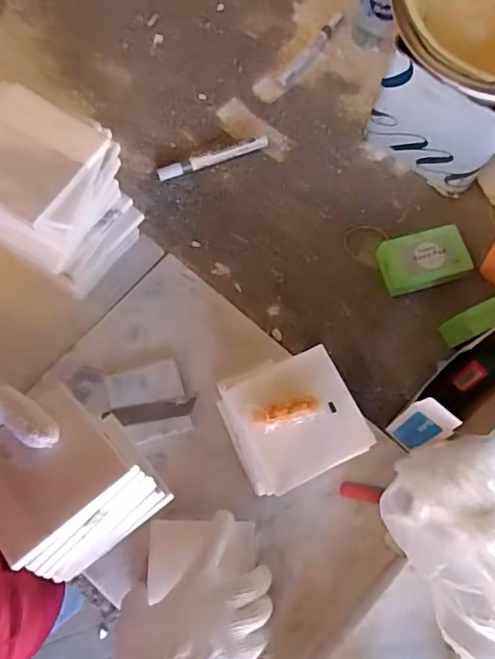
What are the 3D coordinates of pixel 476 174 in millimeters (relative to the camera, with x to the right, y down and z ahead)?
(278, -189, 668)

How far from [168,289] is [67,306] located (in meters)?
0.116

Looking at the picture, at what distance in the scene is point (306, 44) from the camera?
73.8 centimetres

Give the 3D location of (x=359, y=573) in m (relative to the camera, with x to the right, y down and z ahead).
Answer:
(0.112, 0.248, 0.550)

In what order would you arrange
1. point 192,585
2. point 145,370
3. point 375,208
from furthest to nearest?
point 375,208 > point 145,370 > point 192,585

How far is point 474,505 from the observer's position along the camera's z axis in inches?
17.19

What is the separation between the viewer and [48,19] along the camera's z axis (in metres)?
0.751

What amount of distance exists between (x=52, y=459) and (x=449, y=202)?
546mm

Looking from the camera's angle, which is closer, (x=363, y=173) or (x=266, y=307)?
(x=266, y=307)

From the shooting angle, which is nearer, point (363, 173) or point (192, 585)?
point (192, 585)

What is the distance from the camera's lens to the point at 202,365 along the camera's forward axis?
0.580m

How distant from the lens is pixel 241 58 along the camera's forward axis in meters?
0.733

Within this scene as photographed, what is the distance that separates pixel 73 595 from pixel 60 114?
2.688ft

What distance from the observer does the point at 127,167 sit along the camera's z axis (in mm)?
679

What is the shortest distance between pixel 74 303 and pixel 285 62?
0.427 m

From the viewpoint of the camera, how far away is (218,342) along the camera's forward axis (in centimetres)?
58.8

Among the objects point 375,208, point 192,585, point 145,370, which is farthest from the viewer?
point 375,208

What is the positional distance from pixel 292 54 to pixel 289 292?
0.340 meters

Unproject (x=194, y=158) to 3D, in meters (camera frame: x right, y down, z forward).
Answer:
(-0.067, -0.212, 0.675)

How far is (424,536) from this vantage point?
470 millimetres

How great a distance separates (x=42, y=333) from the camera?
1.975 feet

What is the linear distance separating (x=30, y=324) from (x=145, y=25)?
0.450m
